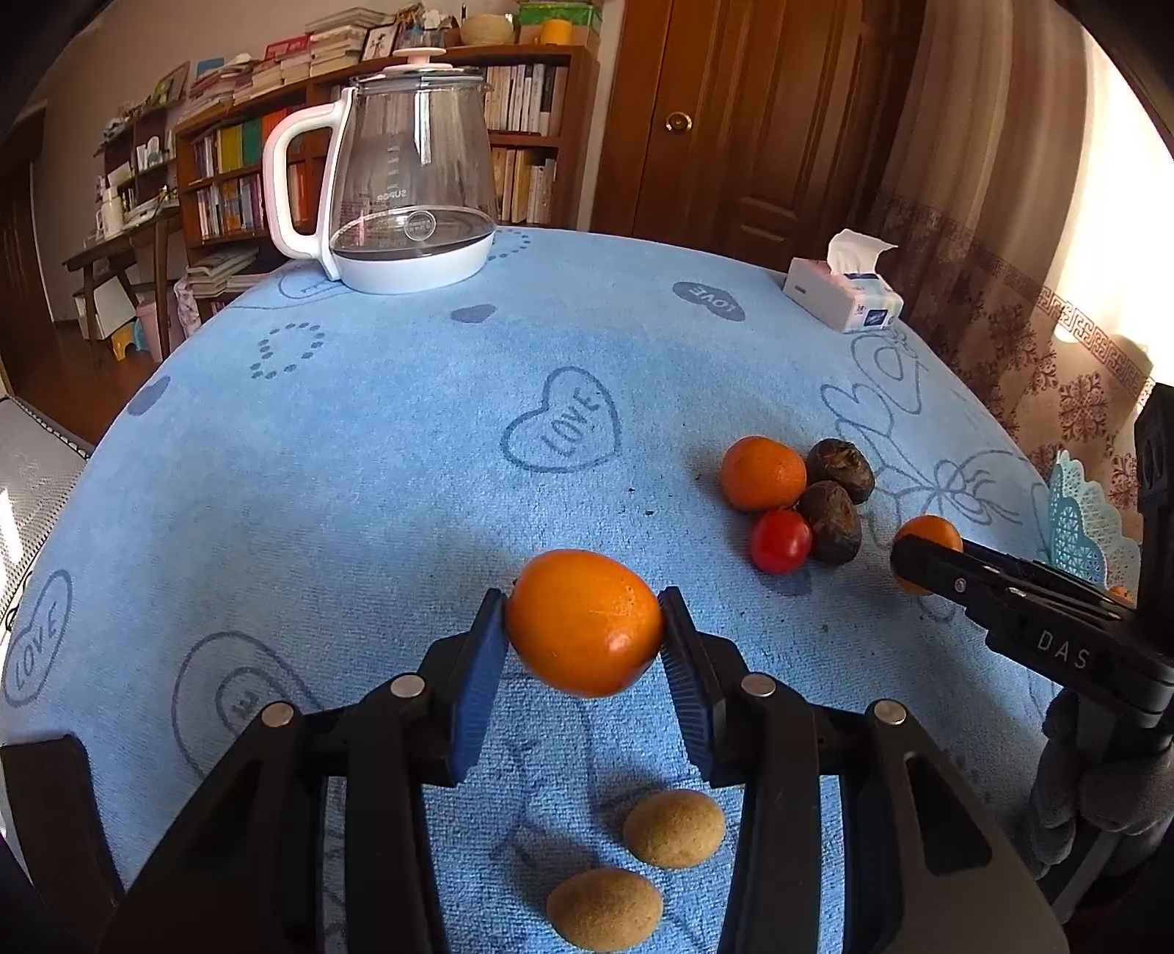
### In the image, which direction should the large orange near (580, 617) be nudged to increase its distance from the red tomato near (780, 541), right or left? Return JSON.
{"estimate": "left"}

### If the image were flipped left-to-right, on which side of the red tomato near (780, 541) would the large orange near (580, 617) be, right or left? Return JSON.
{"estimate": "right"}

